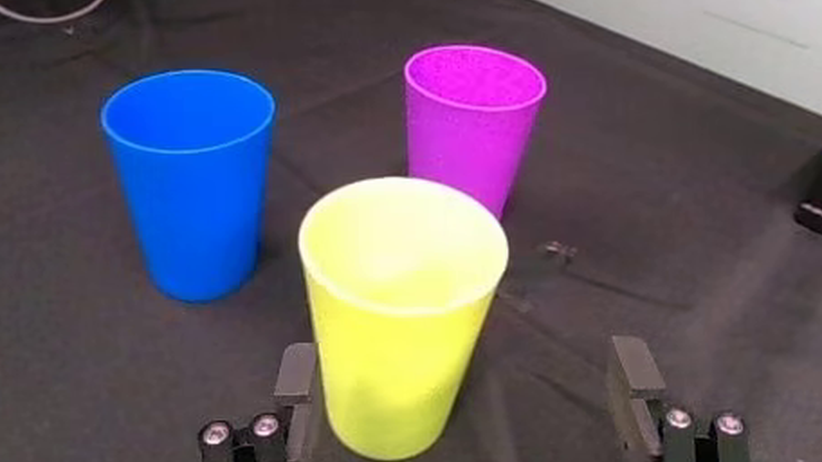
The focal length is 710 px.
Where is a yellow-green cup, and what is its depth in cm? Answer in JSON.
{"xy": [402, 253], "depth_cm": 25.0}
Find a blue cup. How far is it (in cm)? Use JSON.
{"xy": [190, 134], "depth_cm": 30.8}
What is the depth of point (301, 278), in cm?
31.5
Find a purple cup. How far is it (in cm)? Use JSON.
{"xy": [446, 107], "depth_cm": 29.5}
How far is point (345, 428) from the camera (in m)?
0.24
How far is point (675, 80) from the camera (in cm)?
52.7
